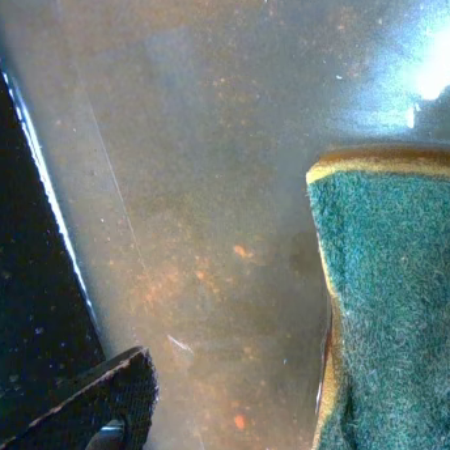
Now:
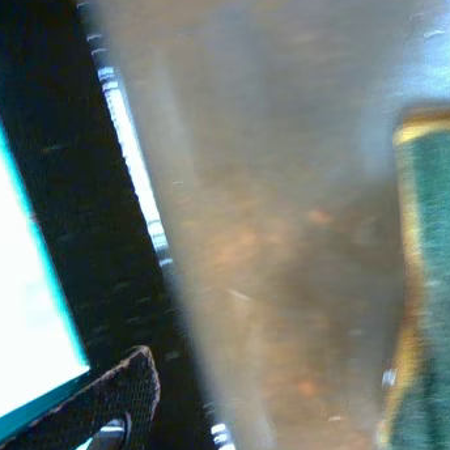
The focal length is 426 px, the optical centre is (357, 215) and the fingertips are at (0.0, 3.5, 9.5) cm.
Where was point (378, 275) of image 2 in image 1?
[300, 306]
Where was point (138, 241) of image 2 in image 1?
[62, 282]
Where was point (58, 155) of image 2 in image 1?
out of view
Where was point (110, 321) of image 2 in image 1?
[25, 369]
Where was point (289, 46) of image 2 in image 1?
[206, 87]
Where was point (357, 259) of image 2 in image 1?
[280, 292]
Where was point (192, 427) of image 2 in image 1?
out of view
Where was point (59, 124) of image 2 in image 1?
out of view
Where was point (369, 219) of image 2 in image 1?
[288, 252]
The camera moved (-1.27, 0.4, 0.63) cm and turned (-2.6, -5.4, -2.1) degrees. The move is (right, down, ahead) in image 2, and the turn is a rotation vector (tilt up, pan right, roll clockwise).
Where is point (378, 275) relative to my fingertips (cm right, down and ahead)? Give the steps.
Same point in image 1: (300, 306)
Lens distortion: small
Without the rotation = (300, 306) rotated by (2.6, 5.4, 2.1) degrees = (338, 284)
Shift in x = 338 - 378 = -40 px
Pixels from centre = 338 - 357 = -19 px
Depth = (focal length * move right - pixels from centre * move ahead) / shift = (426 * (-1.27) - (-19) * 0.63) / (-40) = (-541.02 - (-11.97)) / (-40) = -529.05 / (-40) = 13.2 cm
Right of the camera = (x - centre x) * depth / focal length = (378 - 357) * 13.2 / 426 = 0.7 cm
Down from the camera = (y - centre y) * depth / focal length = (275 - 215) * 13.2 / 426 = 1.9 cm
Offset = (right, down, depth) - fingertips = (0.7, 1.9, 13.2) - (0.0, 3.5, 9.5) = (0.7, -1.6, 3.7) cm
Between the fingers? no
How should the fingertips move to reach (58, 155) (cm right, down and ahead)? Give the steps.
Same point in image 1: out of view, so can't triangulate
Depth ~ 13.5 cm
Right of the camera = (x - centre x) * depth / focal length = (58 - 357) * 13.5 / 426 = -9.5 cm
Down from the camera = (y - centre y) * depth / focal length = (155 - 215) * 13.5 / 426 = -1.9 cm
Offset = (right, down, depth) - fingertips = (-9.5, -1.9, 13.5) - (0.0, 3.5, 9.5) = (-9.5, -5.4, 4.0) cm
Between the fingers? no
